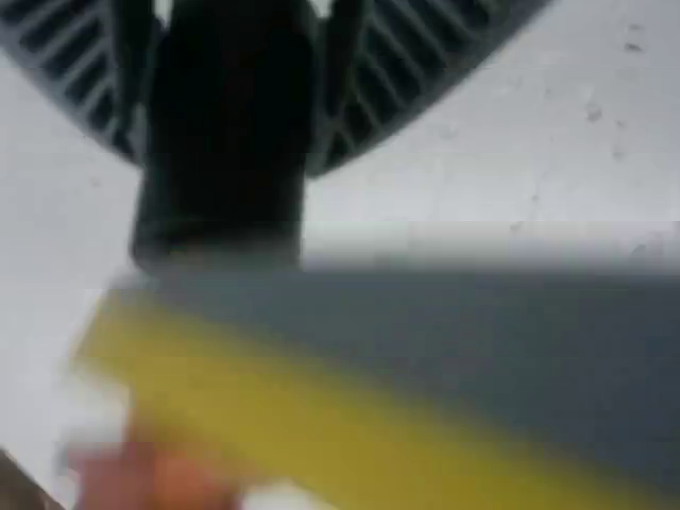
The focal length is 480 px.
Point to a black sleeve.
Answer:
[218, 180]

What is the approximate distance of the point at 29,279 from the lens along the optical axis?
278mm
